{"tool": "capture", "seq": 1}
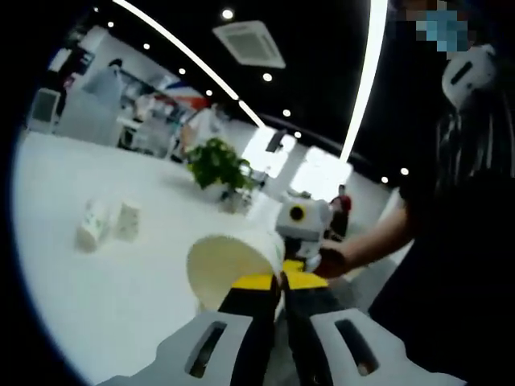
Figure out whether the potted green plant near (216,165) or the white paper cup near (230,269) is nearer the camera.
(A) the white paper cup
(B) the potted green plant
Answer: A
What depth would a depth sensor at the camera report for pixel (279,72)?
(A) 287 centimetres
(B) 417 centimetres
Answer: A
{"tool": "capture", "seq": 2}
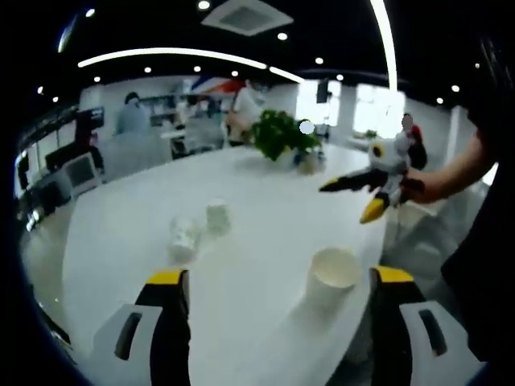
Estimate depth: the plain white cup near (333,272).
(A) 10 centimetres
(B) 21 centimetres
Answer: B
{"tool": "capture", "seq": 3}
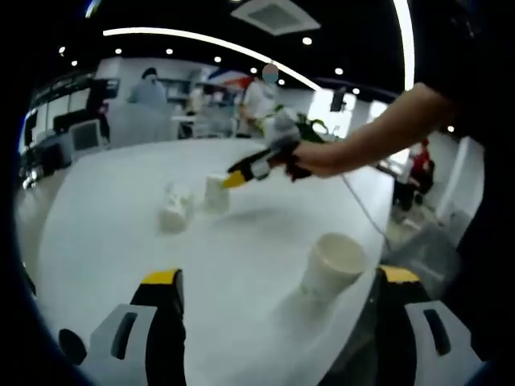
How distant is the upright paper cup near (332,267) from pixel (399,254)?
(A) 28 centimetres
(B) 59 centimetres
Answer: A
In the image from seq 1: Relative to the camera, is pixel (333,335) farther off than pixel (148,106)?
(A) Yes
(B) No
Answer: B
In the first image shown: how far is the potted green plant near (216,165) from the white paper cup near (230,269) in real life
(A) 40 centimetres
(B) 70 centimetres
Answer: B
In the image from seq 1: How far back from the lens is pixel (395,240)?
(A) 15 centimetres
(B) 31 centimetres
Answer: B
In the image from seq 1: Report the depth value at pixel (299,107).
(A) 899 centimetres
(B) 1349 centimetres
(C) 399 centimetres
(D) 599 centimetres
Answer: C
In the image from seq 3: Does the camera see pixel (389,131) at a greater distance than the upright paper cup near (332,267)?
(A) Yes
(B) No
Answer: A
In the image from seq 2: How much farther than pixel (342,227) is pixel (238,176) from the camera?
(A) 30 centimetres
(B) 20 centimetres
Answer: A
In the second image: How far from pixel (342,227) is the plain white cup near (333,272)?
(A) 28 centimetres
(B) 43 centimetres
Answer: A
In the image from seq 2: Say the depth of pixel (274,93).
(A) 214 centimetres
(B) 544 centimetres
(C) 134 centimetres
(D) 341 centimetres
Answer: B
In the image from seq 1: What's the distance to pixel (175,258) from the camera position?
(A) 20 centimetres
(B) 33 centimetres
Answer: B
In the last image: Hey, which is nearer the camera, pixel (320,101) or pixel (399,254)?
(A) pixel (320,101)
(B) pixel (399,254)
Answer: B
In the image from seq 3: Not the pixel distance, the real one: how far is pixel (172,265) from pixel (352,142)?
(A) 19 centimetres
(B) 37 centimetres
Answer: B
